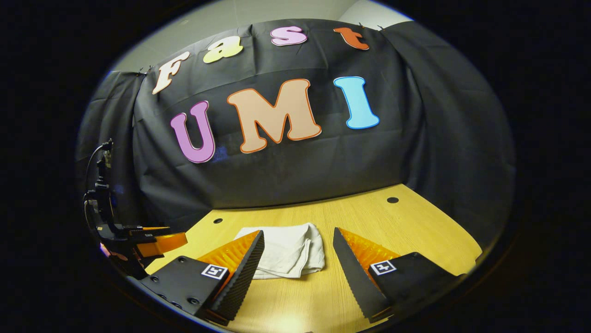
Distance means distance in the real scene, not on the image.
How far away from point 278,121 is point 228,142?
0.255 metres

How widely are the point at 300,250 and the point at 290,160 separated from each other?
41.2cm

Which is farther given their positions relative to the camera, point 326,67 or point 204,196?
point 204,196

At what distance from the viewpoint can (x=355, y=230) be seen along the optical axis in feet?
1.465

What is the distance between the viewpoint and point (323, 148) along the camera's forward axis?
0.607 meters

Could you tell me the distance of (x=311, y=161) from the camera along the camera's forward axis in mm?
634

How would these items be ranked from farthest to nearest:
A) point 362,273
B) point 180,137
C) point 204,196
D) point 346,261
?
point 204,196 → point 180,137 → point 346,261 → point 362,273

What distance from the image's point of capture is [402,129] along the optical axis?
54.6cm

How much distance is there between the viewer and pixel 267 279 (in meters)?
0.298

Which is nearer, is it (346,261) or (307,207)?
(346,261)

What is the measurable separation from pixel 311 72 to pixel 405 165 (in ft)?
2.199

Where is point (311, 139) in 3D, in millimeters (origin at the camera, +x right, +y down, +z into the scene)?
(69, -146, 605)

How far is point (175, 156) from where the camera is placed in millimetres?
647

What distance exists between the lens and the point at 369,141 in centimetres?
57.6

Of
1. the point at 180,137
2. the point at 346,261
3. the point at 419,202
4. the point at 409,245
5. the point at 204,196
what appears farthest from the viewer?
the point at 204,196

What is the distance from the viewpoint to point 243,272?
0.076 m

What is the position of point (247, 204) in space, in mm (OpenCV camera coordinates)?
(-250, 201, 740)

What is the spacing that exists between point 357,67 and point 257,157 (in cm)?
68.4

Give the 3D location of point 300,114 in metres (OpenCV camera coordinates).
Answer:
(0.021, -0.258, 0.569)

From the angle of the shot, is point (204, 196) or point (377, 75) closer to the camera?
point (377, 75)

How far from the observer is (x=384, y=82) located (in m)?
0.497

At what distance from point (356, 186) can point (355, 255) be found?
24.60 inches

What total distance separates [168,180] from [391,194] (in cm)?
127.3
